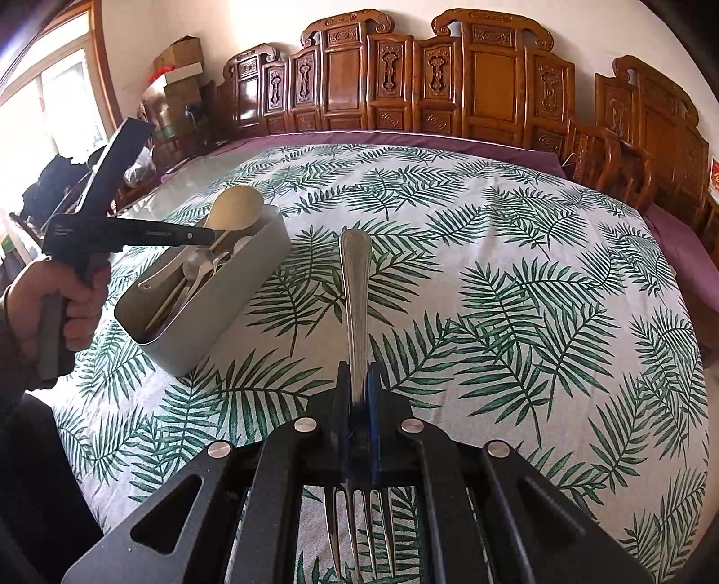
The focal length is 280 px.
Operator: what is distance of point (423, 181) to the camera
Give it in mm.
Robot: Around 408 mm.
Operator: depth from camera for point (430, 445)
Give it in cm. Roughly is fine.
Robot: Approximately 7 cm.
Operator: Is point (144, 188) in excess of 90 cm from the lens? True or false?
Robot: True.
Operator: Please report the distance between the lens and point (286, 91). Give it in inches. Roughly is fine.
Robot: Approximately 47 in.
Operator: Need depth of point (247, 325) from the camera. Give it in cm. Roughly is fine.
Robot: Looks like 25 cm.
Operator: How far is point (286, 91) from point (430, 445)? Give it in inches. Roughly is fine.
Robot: My estimate is 68 in.
